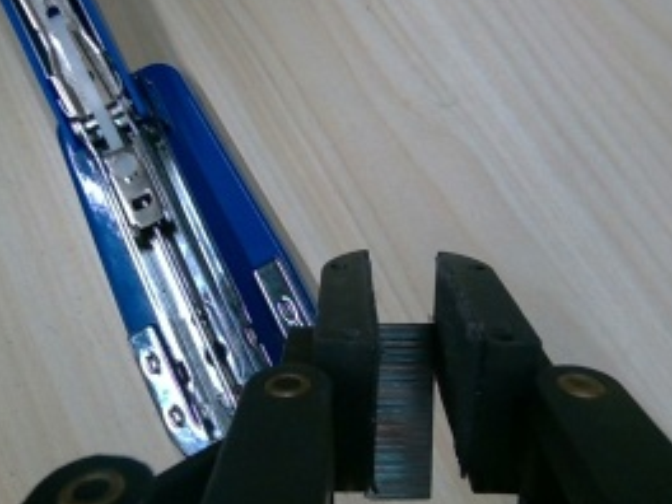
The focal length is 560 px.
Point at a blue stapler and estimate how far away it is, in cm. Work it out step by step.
Location: (212, 296)
Opposite edges: (83, 205), (219, 142)
Span in the image = √((219 - 83)² + (205 - 142)²) = 150 px
Physical span ≈ 4.7 cm
Depth = focal length × physical span / span in the image = 560 × 4.7 / 150 = 17.5 cm
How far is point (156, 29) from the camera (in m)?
0.21
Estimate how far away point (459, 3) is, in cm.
19.7
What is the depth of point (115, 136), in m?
0.17
